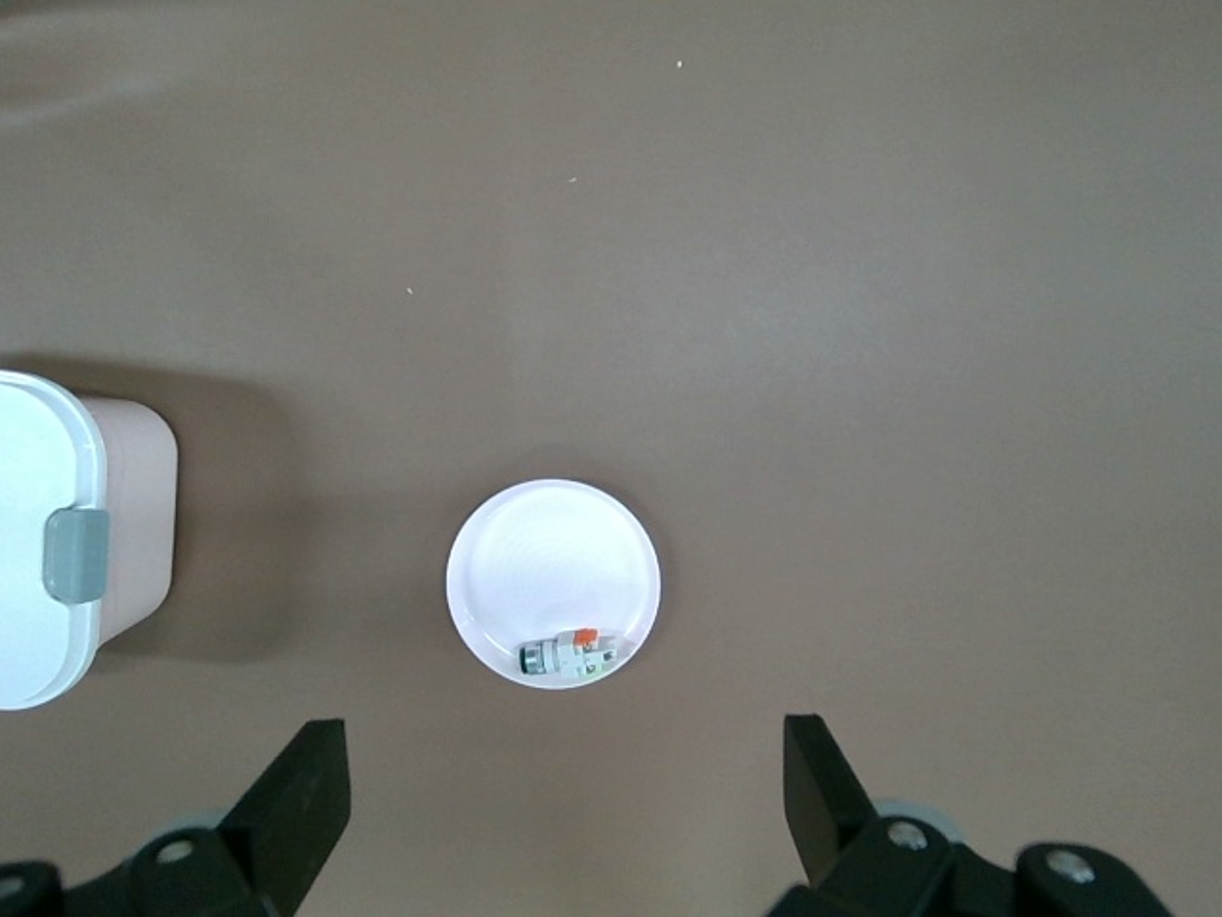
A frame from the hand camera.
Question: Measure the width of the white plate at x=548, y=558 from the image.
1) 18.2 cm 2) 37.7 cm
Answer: 1

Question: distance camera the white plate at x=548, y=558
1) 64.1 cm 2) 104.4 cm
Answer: 1

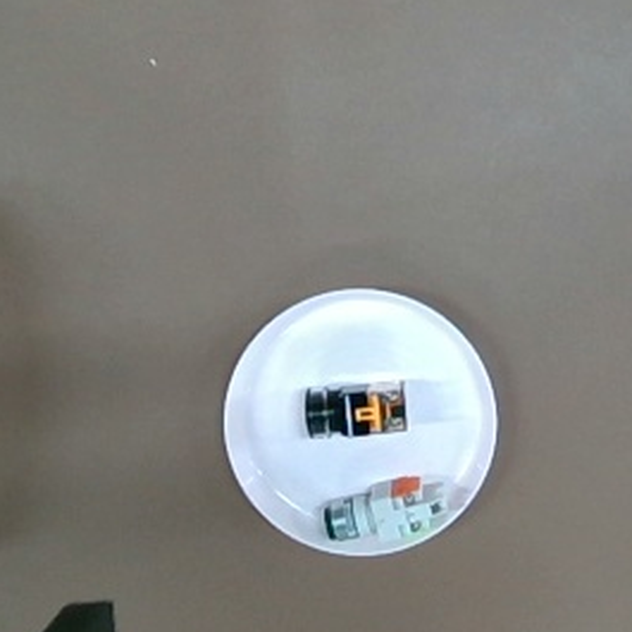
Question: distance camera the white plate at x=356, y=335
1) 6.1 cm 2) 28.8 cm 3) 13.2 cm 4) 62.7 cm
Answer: 4

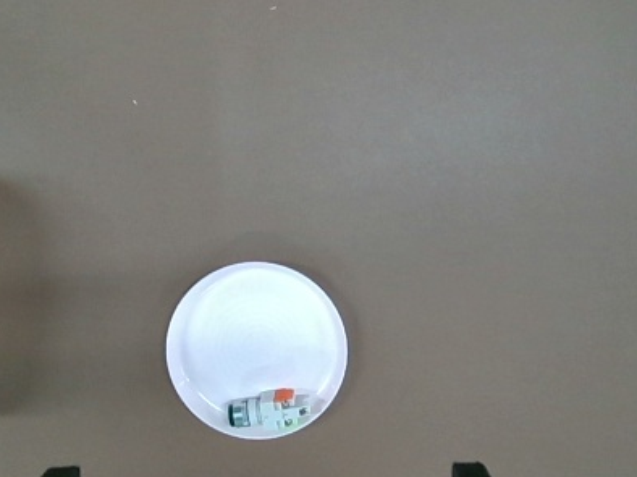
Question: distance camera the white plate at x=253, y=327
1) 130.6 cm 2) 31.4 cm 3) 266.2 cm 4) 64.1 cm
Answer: 4

